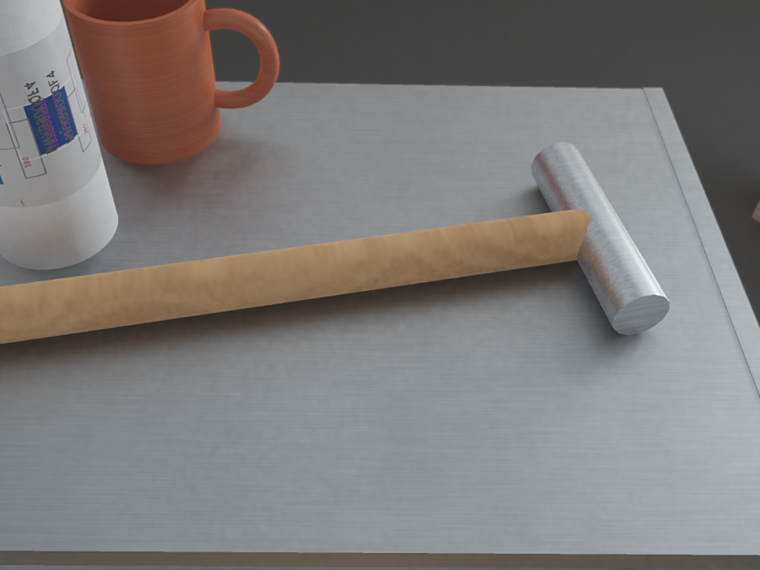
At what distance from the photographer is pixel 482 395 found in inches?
14.40

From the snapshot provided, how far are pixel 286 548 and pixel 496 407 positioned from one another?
0.348ft

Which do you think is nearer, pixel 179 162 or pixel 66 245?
pixel 66 245

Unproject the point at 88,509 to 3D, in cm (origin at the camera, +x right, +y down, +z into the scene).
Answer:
(-11.1, 8.6, 32.5)

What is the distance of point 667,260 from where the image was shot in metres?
0.425

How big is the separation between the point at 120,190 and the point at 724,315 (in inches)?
12.22

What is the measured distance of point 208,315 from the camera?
39.3 centimetres

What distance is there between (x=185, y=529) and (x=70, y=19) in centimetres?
25.5

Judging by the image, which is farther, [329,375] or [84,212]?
[84,212]

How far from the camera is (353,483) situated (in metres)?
0.335

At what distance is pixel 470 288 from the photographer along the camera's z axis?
0.409m

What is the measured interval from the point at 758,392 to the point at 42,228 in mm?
328

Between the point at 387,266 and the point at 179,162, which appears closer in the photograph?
the point at 387,266

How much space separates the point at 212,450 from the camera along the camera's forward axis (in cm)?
34.4

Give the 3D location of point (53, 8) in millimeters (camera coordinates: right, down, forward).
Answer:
(-130, -110, 340)

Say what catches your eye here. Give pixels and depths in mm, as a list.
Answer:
- mug [160, 73]: 428 mm

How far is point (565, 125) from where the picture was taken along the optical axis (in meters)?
0.500

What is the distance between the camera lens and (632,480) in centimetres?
33.9
